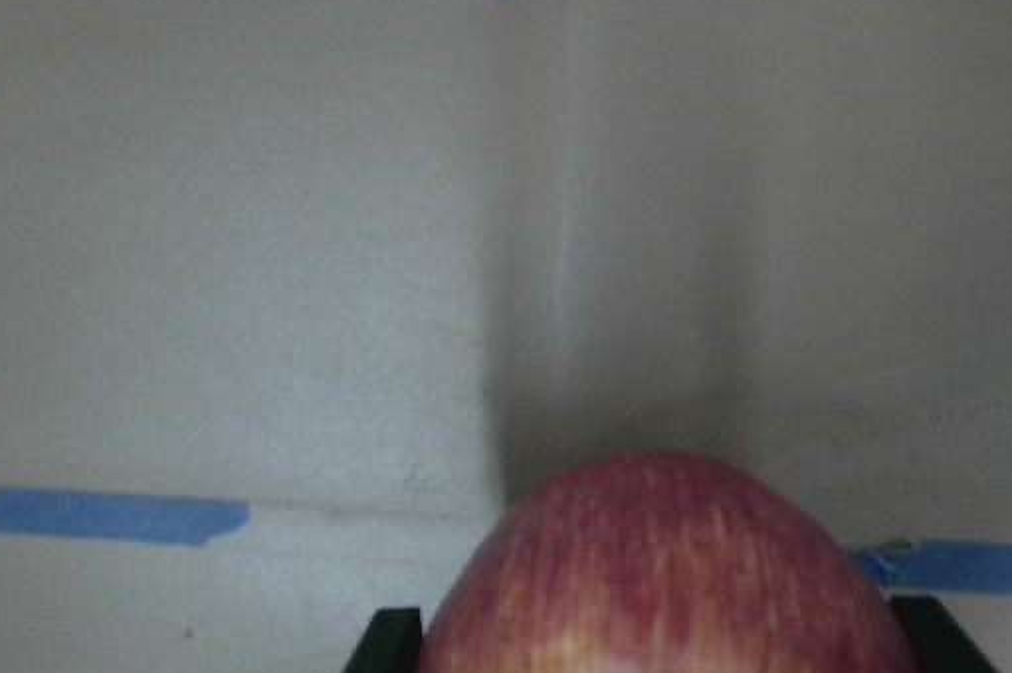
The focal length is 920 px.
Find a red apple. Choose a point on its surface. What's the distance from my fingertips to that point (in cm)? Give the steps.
Where the fingertips would meet: at (650, 636), depth ~ 16.0 cm
Red apple: at (654, 622), depth ~ 11.5 cm
Forward = object depth - fingertip depth = 11.5 - 16.0 = -4.5 cm
Right of the fingertips ~ -0.3 cm
Down from the fingertips ~ -1.8 cm
Distance = sqrt(forward**2 + right**2 + down**2) = sqrt((-4.5)**2 + (-0.3)**2 + (-1.8)**2) = 4.9 cm
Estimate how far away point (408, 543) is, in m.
0.165
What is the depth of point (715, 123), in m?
0.146
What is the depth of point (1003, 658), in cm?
15.9
